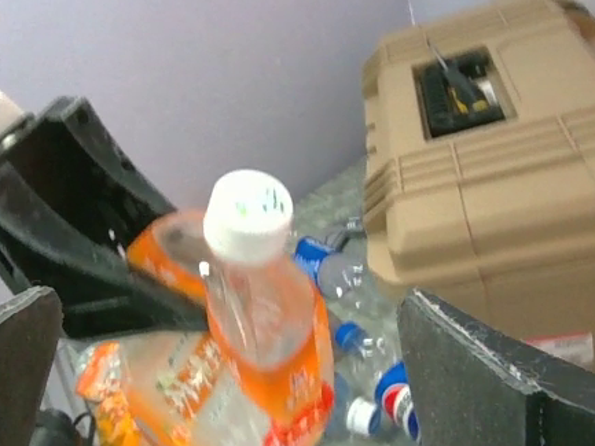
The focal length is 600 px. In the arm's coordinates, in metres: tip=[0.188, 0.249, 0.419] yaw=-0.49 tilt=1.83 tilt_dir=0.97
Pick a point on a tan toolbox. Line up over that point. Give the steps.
Tan toolbox: pixel (550, 216)
Spot straight below the gripper: below the picture
Gap right in the picture: about 0.150 m
Gap up in the picture: about 0.234 m
Picture right, in the arm's axes = (cos(yaw), sin(yaw)) = (cos(-0.49), sin(-0.49)) = (0.882, -0.471)
Picture up, in the arm's axes = (-sin(yaw), cos(yaw)) = (0.471, 0.882)
Move = gap right * picture right + gap up * picture up = 0.150 * (0.882, -0.471) + 0.234 * (0.471, 0.882) = (0.243, 0.136) m
Target = tip + move = (0.188, 0.249) + (0.243, 0.136) = (0.431, 0.385) m
Length of the move = sqrt(0.243^2 + 0.136^2) = 0.278 m
Lined up to begin with (within 0.02 m)? 0.278 >= 0.02, so no
